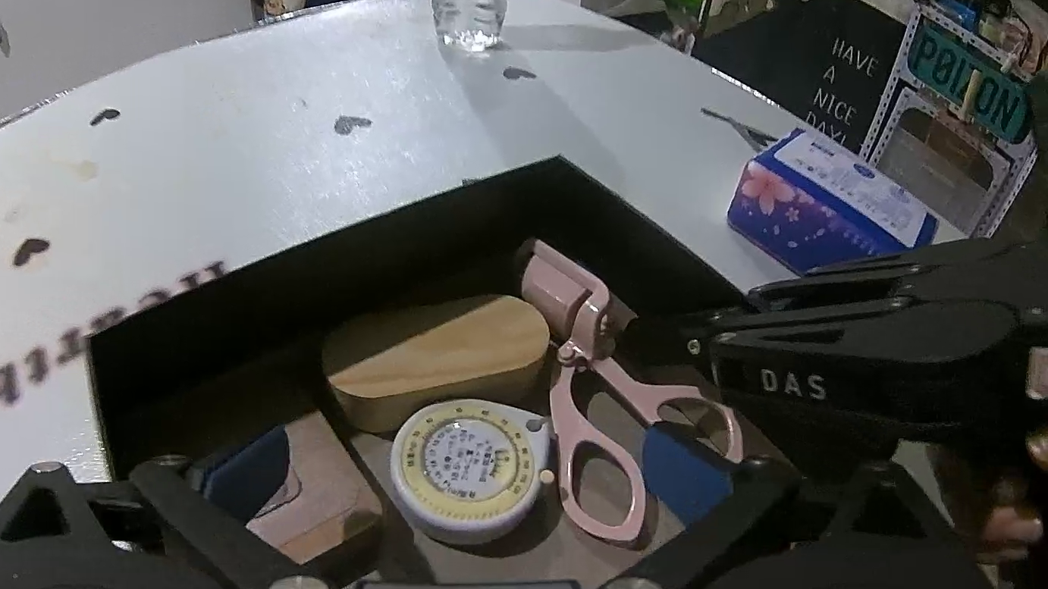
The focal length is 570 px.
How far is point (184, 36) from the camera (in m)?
1.06
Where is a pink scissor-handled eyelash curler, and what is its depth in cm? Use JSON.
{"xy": [574, 302], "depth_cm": 21.7}
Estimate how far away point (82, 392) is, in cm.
21.0
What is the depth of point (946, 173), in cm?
95.8
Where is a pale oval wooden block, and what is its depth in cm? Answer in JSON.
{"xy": [393, 363], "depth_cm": 20.2}
